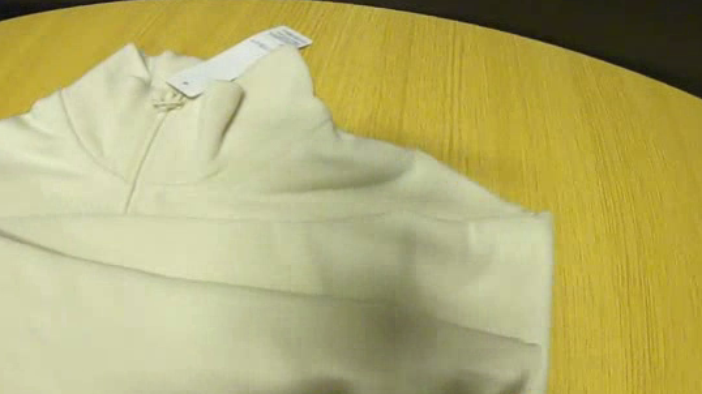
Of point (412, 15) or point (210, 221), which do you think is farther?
point (412, 15)

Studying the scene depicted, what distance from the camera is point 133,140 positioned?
0.244m

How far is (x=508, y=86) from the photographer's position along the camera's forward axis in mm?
309

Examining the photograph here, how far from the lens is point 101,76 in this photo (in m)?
0.275

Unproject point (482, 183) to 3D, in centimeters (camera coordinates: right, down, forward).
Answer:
(8.5, -1.1, 26.4)

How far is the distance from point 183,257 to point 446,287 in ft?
0.449

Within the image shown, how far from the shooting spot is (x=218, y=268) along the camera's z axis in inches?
7.77

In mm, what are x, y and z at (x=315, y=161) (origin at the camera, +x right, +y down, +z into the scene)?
(-21, -23, 238)

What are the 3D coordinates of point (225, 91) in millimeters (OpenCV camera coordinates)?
(-87, -81, 267)

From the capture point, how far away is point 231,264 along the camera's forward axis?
0.199 m

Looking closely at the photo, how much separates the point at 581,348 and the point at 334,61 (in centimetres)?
28.8

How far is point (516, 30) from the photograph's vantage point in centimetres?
32.7

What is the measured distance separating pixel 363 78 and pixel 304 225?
0.501ft

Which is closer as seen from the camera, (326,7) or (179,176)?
(179,176)

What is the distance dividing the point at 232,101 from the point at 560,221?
0.236 m

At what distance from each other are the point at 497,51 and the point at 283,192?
23.4 cm

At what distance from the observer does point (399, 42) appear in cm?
32.8

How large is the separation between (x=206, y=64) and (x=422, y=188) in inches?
7.72

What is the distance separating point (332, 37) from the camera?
0.327m

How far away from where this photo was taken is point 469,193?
240 millimetres

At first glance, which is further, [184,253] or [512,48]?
[512,48]
